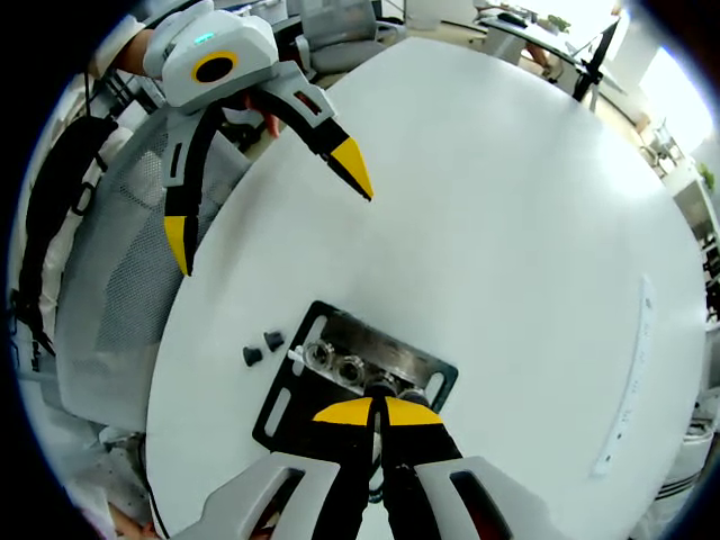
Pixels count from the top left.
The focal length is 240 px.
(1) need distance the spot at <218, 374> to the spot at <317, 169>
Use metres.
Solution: It's about 0.251 m.
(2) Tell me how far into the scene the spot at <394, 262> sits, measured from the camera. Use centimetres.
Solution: The camera is 21.5 cm from the spot at <394, 262>.
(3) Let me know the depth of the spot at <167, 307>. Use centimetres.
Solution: It's roughly 23.5 cm from the lens.
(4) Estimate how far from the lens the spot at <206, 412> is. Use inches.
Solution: It's 7.4 in away.
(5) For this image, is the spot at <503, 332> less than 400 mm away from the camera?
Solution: yep
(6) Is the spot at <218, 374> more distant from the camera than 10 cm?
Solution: yep
